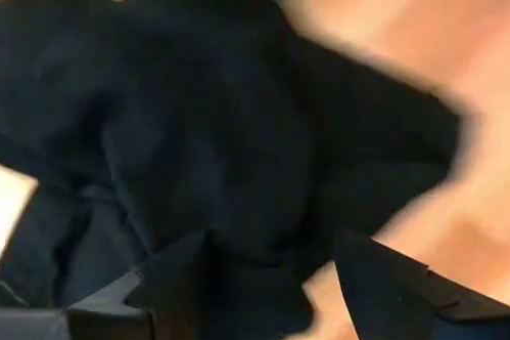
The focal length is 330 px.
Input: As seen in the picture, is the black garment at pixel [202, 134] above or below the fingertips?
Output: above
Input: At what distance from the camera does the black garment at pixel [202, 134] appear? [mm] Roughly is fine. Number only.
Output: 128
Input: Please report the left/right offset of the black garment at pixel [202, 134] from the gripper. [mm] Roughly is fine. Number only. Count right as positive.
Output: -26
